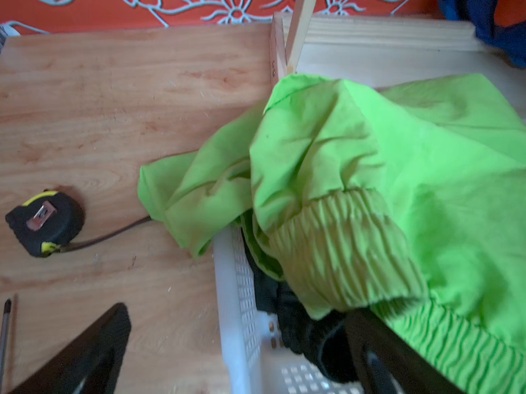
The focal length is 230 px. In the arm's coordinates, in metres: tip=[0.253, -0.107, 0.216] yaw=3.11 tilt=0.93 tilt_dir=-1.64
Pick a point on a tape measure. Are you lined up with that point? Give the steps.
Tape measure: at (45, 221)
Spot straight below the gripper: (229, 310)
Error right in the picture ≈ -0.225 m
Error up in the picture ≈ 0.089 m
Picture right, in the arm's axes = (cos(yaw), sin(yaw)) = (cos(3.11), sin(3.11)) = (-1.000, 0.032)
Picture up, in the arm's axes = (-sin(yaw), cos(yaw)) = (-0.032, -1.000)
Move = error right × picture right + error up × picture up = -0.225 × (-1.000, 0.032) + 0.089 × (-0.032, -1.000) = (0.222, -0.096) m
Goal = tip + move = (0.253, -0.107) + (0.222, -0.096) = (0.475, -0.203) m
Length of the move = √(0.222² + (-0.096)²) = 0.242 m
Lined up (within 0.02 m)? 0.242 ≥ 0.02, so no
